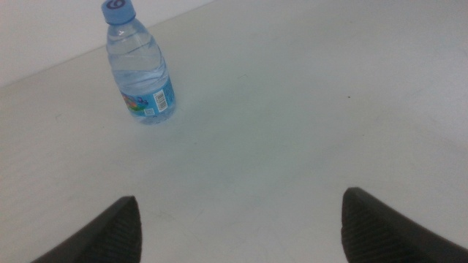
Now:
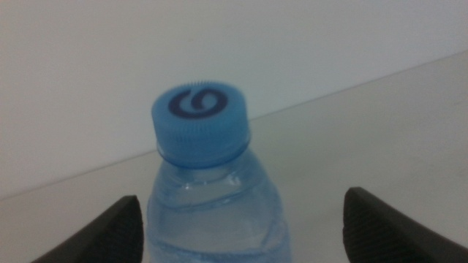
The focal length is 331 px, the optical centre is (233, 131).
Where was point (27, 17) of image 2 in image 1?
out of view
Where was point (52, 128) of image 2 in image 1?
[44, 32]
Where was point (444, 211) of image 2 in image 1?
[265, 55]
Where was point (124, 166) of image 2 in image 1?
[90, 55]
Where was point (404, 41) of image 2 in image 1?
out of view
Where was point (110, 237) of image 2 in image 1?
on the gripper
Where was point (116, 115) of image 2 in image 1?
[80, 22]
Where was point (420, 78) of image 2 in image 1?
out of view
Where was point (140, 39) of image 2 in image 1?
out of view
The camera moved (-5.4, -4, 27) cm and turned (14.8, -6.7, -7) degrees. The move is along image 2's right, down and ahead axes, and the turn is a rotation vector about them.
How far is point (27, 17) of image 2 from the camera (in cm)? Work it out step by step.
Same point in image 1: out of view, so can't triangulate
Depth: about 25.2 cm
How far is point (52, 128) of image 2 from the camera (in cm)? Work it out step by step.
Same point in image 1: (44, 32)
Lens distortion: small
Without the rotation = (44, 32) rotated by (-14.8, 6.7, 7) degrees = (107, 105)
Disparity in x = 107 - 52 = 55 px
Pixels from centre = 107 - 233 = -126 px
Depth = (focal length * move right - pixels from centre * move ahead) / disparity = (331 * (-5.4) - (-126) * 27) / 55 = (-1787.4 - (-3402)) / 55 = 1614.6 / 55 = 29.4 cm
